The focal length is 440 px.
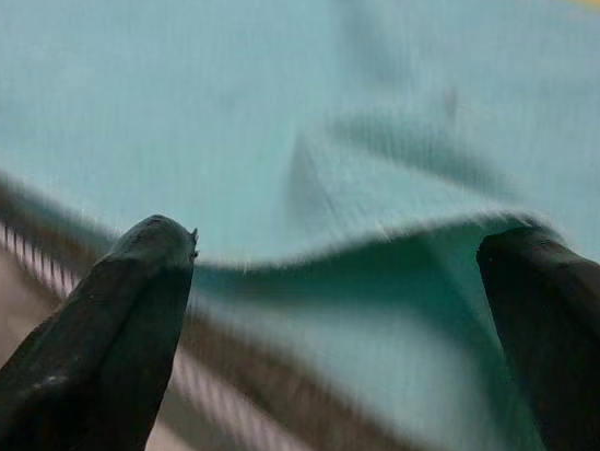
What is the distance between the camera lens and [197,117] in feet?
0.524

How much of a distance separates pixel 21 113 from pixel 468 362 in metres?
0.170

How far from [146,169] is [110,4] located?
0.100 m

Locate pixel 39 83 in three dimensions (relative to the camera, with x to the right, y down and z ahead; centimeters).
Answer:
(-9.9, -5.4, 16.9)

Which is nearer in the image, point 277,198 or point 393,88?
point 277,198

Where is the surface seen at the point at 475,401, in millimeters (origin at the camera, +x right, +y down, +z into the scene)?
(41, 41, 103)

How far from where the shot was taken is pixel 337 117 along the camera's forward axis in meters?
0.150

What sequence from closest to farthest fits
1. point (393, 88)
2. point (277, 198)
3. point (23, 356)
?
point (23, 356), point (277, 198), point (393, 88)

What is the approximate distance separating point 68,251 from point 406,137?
0.123 meters

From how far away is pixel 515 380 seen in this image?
0.277ft

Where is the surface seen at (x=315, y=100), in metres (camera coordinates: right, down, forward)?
(0.005, -0.044, 0.157)

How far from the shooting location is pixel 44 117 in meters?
0.162

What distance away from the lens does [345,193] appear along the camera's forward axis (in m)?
0.124

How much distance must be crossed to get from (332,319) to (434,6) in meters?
0.157

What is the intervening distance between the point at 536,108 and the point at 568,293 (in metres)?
0.116

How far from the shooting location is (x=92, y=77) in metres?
0.171

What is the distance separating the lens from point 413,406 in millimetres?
107

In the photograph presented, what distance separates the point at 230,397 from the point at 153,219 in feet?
0.272

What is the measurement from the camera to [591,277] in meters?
0.069

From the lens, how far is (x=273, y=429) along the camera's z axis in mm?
149

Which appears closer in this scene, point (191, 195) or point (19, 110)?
point (191, 195)

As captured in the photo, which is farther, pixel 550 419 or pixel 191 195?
pixel 191 195

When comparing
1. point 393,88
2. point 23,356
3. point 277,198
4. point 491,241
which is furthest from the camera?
point 393,88
